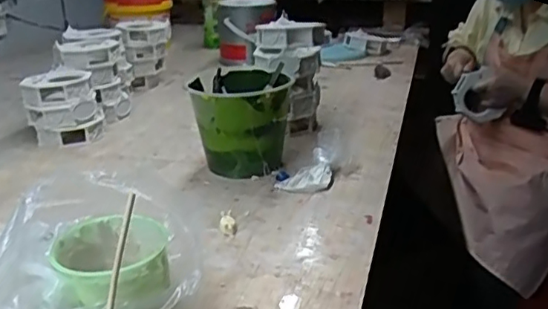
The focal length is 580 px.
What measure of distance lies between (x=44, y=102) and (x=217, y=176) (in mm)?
337

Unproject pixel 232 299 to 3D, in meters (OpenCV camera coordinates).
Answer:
(-0.042, 0.146, 0.584)

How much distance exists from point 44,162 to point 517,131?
1.015 meters

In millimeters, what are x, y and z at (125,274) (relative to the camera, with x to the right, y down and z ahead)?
(-119, 96, 465)

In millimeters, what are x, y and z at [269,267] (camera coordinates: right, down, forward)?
(-5, 124, 635)

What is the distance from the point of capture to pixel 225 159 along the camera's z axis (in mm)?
839

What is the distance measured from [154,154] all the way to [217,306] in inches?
16.67

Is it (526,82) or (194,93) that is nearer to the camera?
(194,93)

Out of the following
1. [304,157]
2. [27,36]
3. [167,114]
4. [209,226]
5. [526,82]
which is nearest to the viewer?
[209,226]

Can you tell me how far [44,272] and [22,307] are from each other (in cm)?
3.1

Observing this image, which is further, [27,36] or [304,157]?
[27,36]

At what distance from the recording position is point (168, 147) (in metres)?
0.961

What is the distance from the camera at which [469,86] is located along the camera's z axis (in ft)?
4.439

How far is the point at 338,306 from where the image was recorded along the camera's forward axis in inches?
22.56

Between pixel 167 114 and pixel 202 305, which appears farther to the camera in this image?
pixel 167 114

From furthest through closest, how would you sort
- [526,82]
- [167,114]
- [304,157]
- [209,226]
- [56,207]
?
1. [526,82]
2. [167,114]
3. [304,157]
4. [209,226]
5. [56,207]

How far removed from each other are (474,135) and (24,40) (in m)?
1.225

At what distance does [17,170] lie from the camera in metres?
0.878

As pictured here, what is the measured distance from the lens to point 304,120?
3.283ft

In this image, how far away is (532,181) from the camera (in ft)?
4.452

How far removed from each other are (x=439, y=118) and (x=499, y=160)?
192 millimetres

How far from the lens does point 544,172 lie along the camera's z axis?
135.1 centimetres

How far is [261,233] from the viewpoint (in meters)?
0.699
